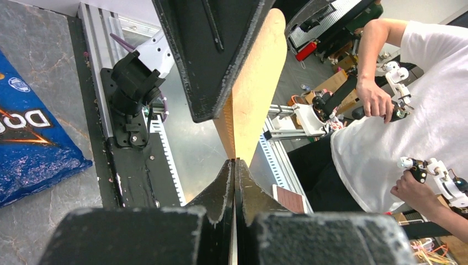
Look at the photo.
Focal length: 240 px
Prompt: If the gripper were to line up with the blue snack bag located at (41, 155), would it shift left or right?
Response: left

